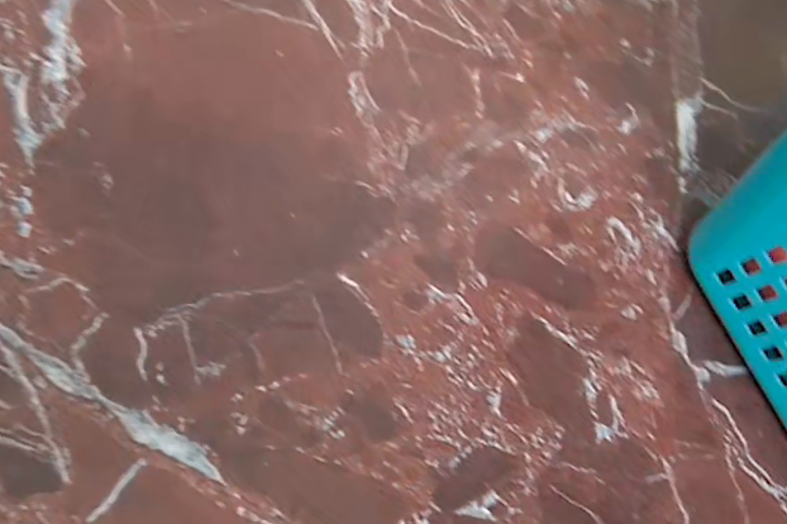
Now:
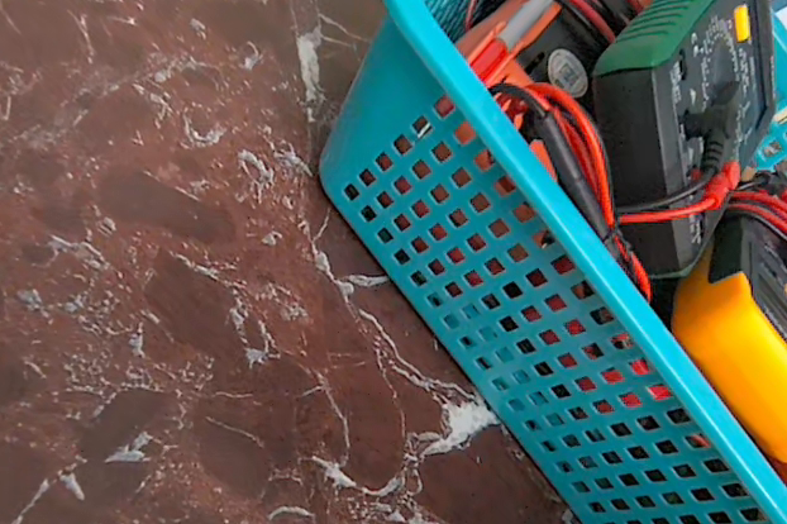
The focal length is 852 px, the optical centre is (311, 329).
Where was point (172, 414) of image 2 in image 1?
[520, 478]
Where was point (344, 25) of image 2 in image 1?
[726, 92]
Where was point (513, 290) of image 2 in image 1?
out of view
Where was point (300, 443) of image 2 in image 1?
out of view
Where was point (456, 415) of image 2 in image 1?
out of view
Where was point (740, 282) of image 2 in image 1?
out of view
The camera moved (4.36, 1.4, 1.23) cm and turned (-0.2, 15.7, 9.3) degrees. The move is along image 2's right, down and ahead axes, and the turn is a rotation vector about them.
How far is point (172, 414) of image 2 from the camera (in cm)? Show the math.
Match in image 1: (520, 478)
Lens distortion: small, but non-square pixels can throw off triangulation
Estimated depth: about 28.4 cm
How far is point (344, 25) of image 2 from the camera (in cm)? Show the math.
Match in image 1: (726, 92)
Lens distortion: small, but non-square pixels can throw off triangulation
Estimated depth: about 41.2 cm
